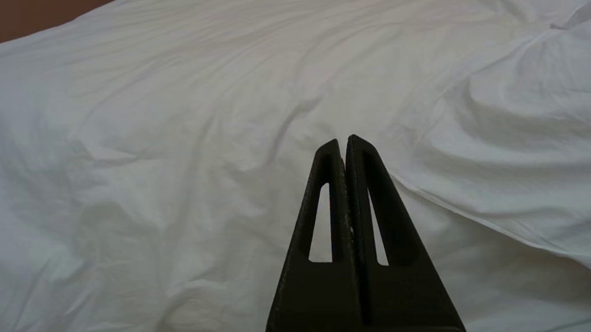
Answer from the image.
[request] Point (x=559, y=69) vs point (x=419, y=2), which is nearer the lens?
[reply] point (x=559, y=69)
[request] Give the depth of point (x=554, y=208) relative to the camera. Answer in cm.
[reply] 35.6
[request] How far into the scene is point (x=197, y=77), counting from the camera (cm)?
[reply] 51.3
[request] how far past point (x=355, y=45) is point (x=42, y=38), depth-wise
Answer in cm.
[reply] 24.9
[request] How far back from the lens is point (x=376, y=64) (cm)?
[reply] 47.0
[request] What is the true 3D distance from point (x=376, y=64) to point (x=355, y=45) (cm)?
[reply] 5.8
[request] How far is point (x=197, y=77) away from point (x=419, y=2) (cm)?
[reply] 36.1
